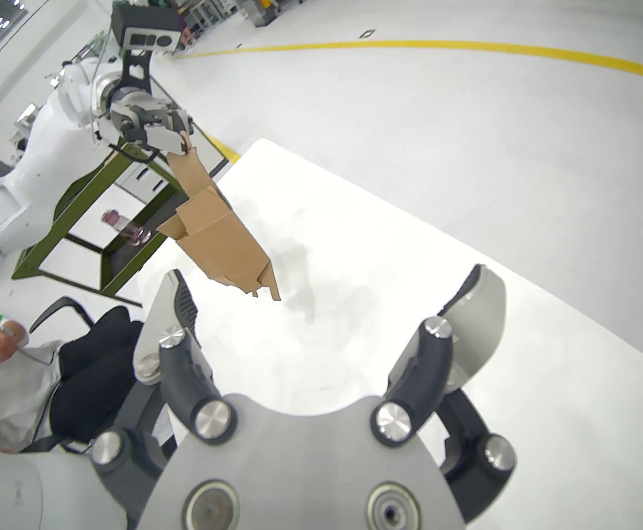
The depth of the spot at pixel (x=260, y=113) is 85 inches.
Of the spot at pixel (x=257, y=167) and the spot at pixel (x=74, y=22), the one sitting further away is the spot at pixel (x=74, y=22).
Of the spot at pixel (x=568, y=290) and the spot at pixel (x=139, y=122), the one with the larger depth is the spot at pixel (x=568, y=290).
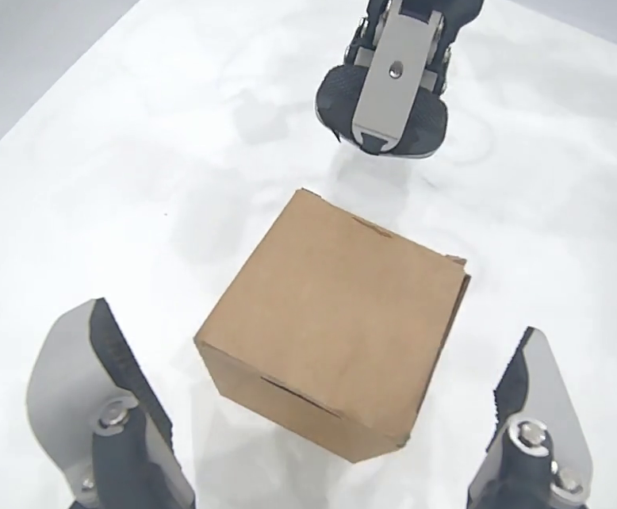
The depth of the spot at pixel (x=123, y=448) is 3 inches.
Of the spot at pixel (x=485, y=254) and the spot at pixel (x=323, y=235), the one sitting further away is the spot at pixel (x=485, y=254).
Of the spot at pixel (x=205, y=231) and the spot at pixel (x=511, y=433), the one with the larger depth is the spot at pixel (x=205, y=231).
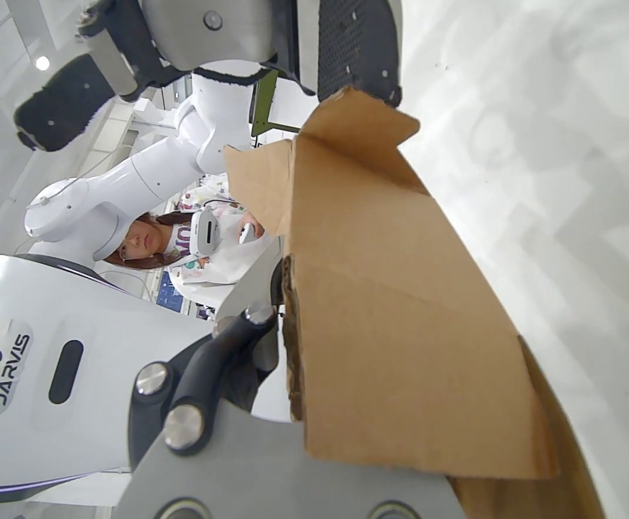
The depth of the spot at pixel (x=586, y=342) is 7 inches.
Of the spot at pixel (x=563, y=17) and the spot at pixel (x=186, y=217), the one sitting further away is the spot at pixel (x=186, y=217).
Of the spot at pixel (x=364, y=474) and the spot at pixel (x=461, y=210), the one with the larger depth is the spot at pixel (x=461, y=210).
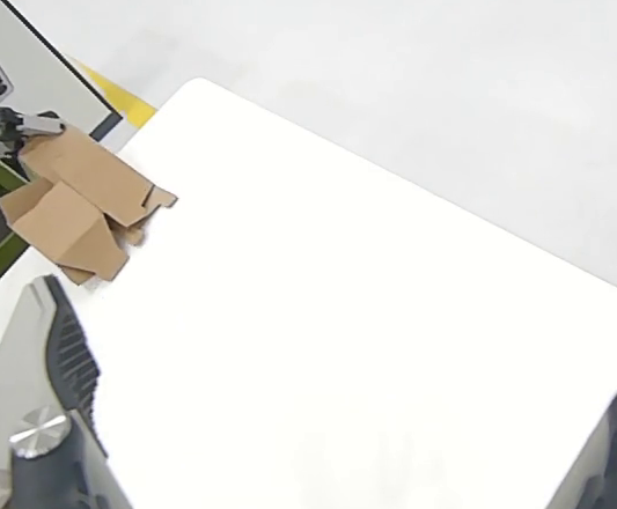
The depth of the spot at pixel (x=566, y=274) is 16 inches.
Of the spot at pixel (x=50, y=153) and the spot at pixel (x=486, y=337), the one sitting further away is the spot at pixel (x=50, y=153).
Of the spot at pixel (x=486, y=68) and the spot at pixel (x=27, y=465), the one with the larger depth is the spot at pixel (x=486, y=68).
